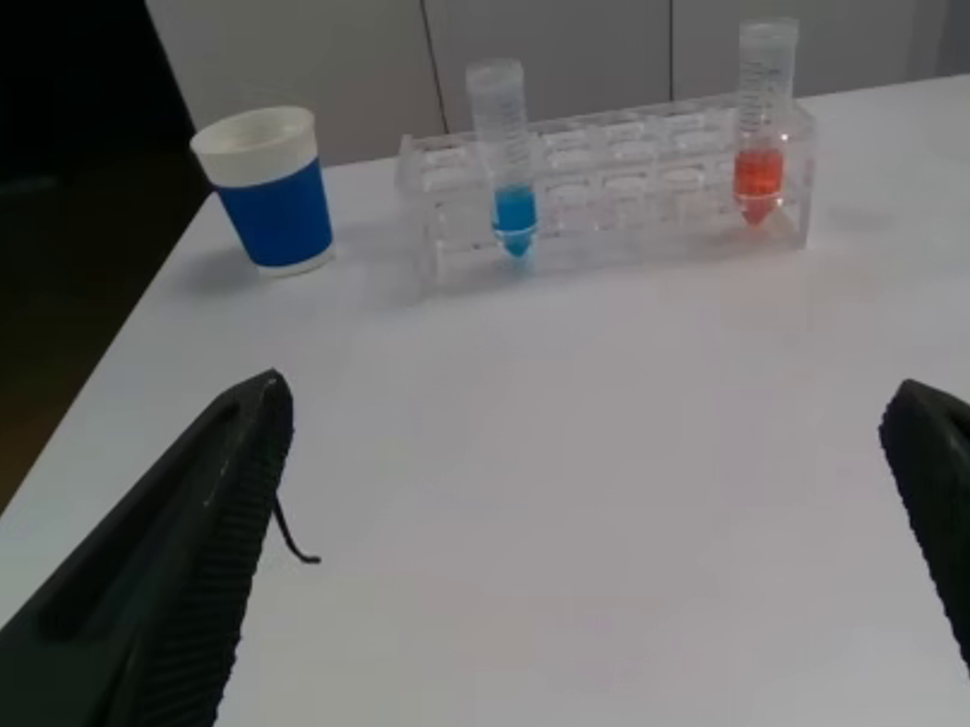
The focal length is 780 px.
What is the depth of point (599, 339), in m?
0.42
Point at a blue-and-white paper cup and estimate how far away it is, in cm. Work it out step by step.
Position in the image: (258, 154)
Edges: (249, 113), (276, 274)
Span in the image = √((276 - 249)² + (274 - 113)²) = 163 px
Actual span ≈ 10.6 cm
Distance = focal length · actual span / span in the image = 780 · 10.6 / 163 = 50.7 cm
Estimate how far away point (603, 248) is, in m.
0.47
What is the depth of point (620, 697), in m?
0.27
